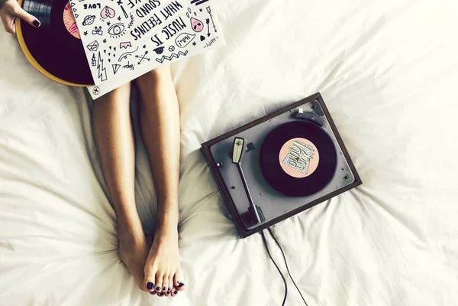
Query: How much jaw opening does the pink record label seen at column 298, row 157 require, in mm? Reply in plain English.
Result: From the image, the width of the pink record label seen at column 298, row 157 is estimated at 92 millimeters.
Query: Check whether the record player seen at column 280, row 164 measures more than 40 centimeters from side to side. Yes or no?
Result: No
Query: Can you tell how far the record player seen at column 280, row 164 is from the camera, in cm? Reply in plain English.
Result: The range from the camera to the record player seen at column 280, row 164 is 151.3 centimeters.
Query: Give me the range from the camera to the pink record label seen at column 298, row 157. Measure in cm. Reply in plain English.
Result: The distance between the lens and the pink record label seen at column 298, row 157 is 151.9 centimeters.
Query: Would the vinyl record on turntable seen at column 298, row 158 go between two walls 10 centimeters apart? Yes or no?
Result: No
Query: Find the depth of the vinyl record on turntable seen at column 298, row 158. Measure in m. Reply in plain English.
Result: The range from the camera to the vinyl record on turntable seen at column 298, row 158 is 1.519 meters.
